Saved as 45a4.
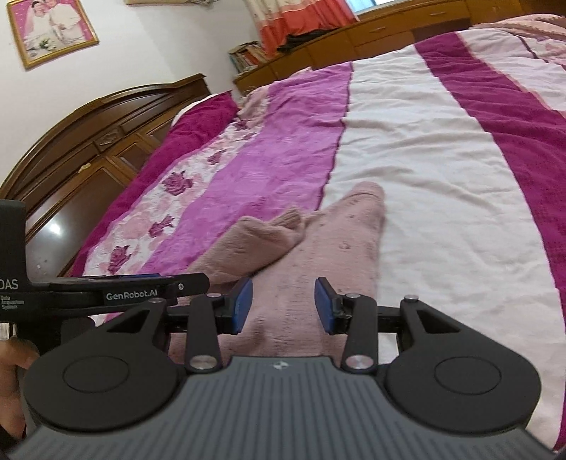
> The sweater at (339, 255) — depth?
Around 0.222m.
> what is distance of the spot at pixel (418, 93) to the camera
Around 0.534m.
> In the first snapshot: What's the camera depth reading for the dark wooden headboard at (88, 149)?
Around 1.056m.
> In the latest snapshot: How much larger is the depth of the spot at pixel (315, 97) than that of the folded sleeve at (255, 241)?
Around 0.597m.
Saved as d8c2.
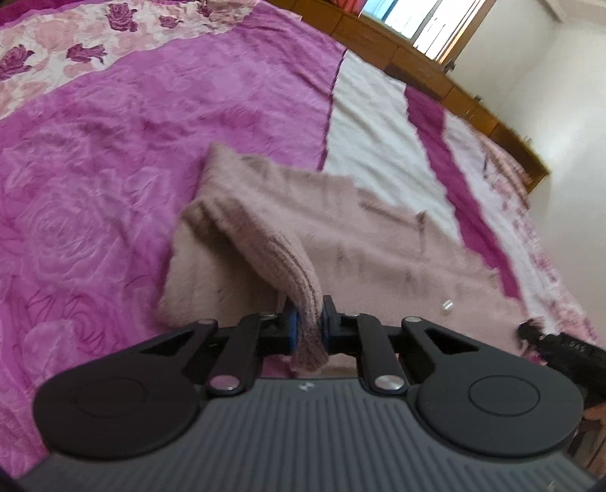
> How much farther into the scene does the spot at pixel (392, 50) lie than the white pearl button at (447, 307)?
Around 1.707m.
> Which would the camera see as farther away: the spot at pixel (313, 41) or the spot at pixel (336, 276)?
The spot at pixel (313, 41).
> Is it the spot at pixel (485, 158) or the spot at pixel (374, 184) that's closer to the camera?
The spot at pixel (374, 184).
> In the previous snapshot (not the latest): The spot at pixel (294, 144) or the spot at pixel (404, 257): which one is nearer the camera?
The spot at pixel (404, 257).
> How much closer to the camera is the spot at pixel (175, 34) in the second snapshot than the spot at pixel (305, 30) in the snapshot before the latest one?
1.422m.
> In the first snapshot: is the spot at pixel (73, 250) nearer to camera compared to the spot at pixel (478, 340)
No.
